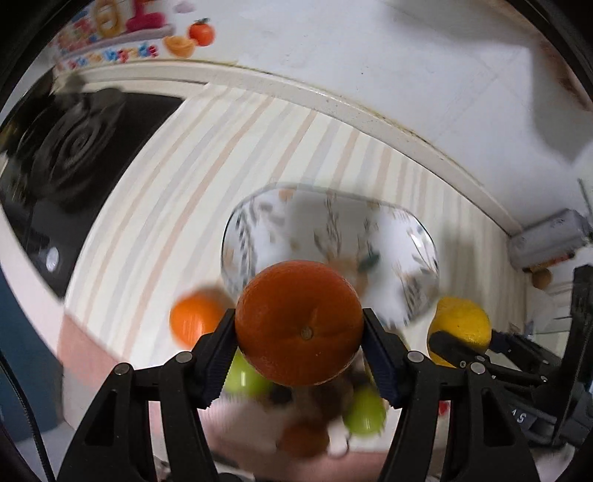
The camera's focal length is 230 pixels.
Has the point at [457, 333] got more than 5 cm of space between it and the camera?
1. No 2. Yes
2
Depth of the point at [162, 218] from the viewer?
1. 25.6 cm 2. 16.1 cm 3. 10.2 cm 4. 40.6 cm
1
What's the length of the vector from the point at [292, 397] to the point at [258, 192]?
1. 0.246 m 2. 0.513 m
1
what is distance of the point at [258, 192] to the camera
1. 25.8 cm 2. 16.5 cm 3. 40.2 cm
1
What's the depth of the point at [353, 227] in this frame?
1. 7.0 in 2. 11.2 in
2
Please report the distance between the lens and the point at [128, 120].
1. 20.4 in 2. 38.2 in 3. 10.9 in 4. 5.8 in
3
